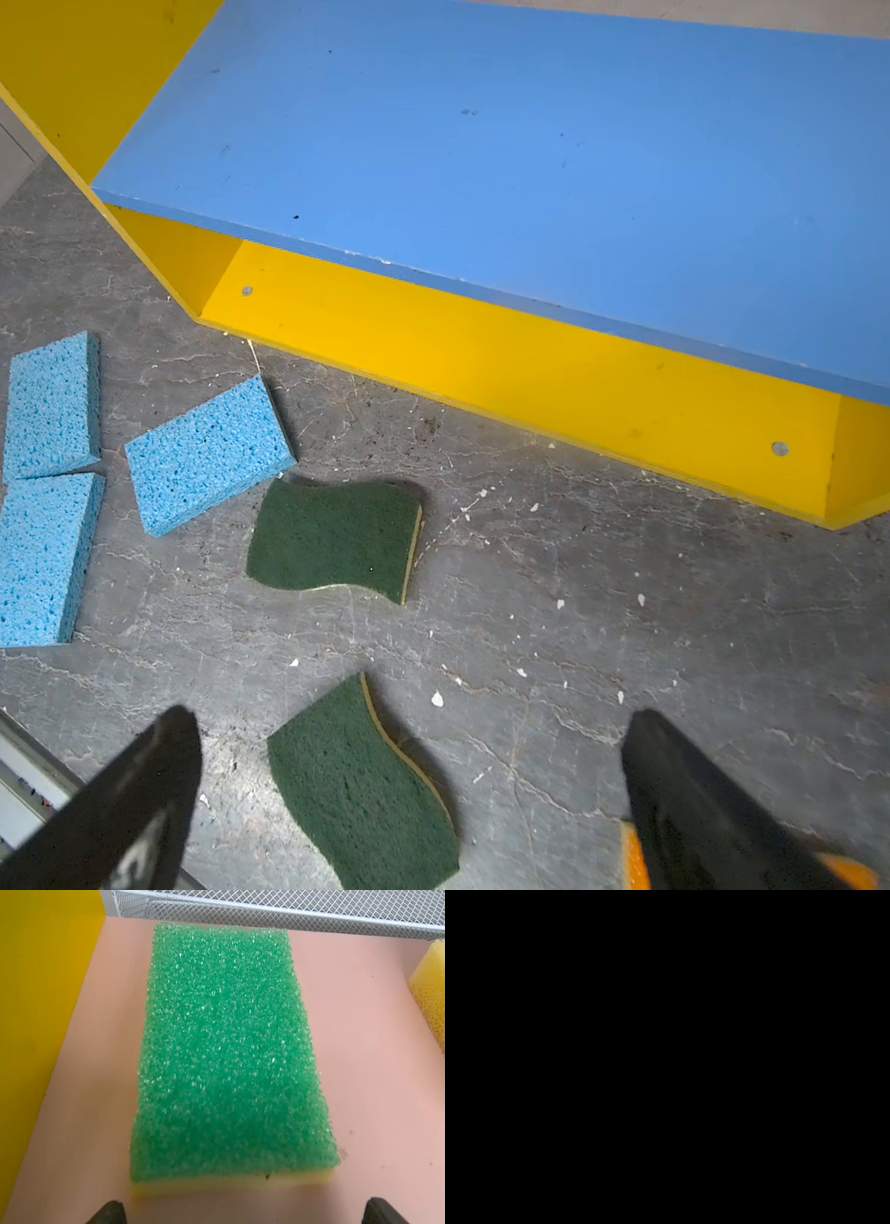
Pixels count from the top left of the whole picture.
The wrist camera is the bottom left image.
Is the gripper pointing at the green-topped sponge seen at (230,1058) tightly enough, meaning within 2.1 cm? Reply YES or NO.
NO
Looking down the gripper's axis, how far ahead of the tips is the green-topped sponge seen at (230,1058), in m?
I'd say 0.038 m.
